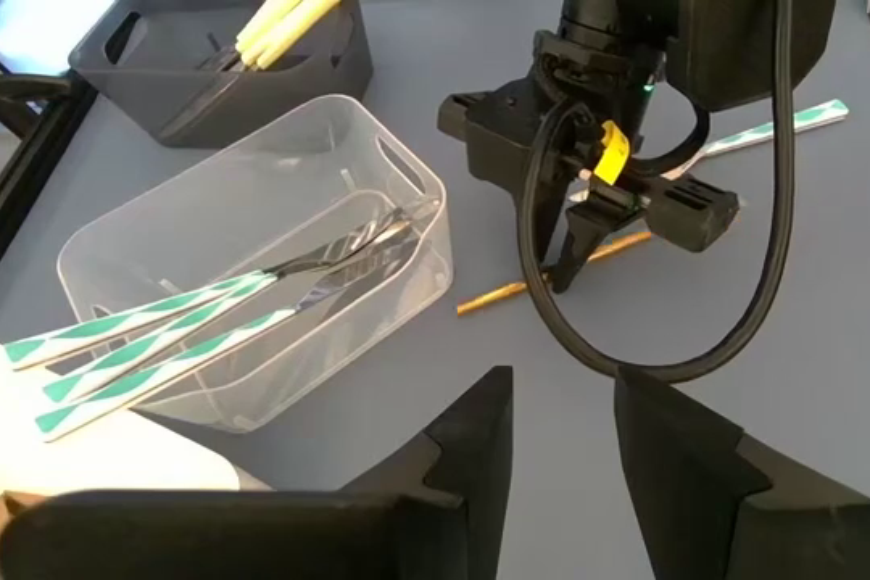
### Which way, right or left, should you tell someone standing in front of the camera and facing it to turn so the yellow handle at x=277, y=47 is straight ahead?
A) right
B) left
A

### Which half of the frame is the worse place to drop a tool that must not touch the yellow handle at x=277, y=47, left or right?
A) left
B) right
A

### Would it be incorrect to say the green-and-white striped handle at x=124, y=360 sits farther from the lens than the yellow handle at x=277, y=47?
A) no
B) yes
B

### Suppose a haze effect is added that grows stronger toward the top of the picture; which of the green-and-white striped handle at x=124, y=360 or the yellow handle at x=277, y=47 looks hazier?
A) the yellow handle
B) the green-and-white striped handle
A

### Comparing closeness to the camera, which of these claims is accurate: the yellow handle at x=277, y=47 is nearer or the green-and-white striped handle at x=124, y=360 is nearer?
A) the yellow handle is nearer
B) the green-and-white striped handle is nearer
B

